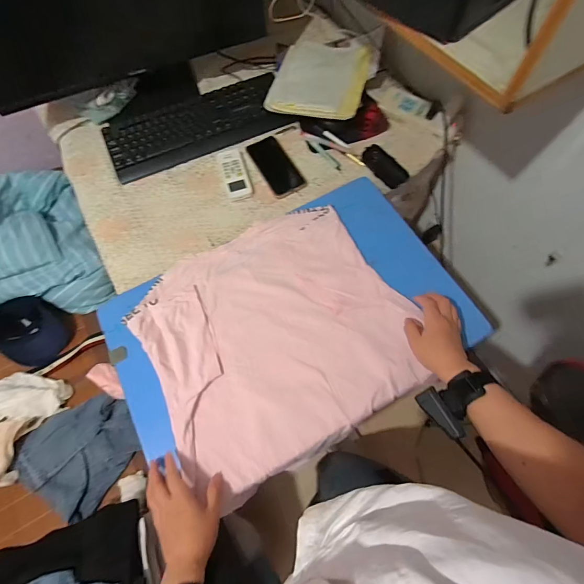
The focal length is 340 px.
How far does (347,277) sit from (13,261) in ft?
3.013

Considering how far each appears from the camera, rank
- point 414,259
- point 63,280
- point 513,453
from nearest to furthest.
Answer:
point 513,453 < point 414,259 < point 63,280

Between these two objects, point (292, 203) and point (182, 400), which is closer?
point (182, 400)

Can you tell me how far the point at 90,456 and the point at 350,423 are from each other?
0.700 metres

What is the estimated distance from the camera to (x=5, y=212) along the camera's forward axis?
37.95 inches

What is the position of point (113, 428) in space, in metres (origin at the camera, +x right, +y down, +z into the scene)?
(-0.455, 0.350, 0.867)

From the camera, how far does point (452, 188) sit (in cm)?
92.7

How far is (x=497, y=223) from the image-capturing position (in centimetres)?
86.1

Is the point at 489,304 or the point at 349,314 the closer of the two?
the point at 349,314

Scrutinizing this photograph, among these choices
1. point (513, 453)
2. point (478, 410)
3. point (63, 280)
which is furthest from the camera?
point (63, 280)

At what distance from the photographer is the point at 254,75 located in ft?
2.817

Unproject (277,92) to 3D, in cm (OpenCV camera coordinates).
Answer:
(-3.3, -45.4, 77.2)

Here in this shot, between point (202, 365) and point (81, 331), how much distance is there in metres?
0.638

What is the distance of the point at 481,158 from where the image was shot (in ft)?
2.626

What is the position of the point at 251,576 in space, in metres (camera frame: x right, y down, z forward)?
(-0.094, 0.660, 0.786)

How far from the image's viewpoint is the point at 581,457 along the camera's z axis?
32.4 centimetres

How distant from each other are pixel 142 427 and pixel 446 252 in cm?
98.5

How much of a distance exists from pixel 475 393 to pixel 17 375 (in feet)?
3.656

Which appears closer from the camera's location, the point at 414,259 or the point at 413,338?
the point at 413,338

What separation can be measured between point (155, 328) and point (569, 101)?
815 millimetres

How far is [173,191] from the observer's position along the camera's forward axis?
76.1 cm

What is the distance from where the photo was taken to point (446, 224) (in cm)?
101.7

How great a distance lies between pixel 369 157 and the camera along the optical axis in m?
0.745
